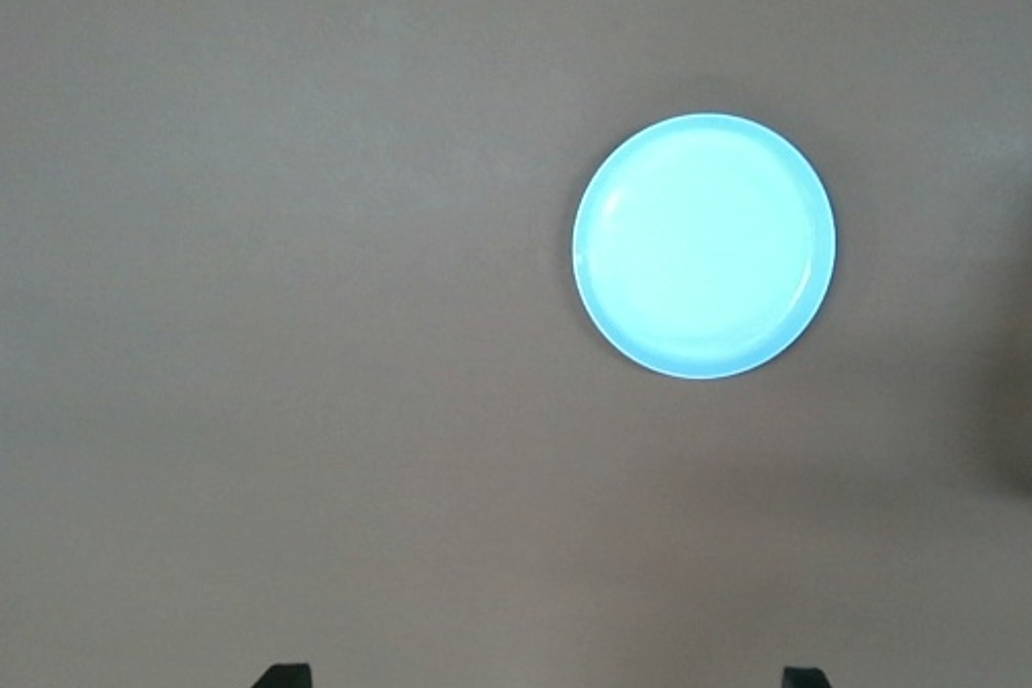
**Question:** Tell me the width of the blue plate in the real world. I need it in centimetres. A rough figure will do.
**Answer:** 19

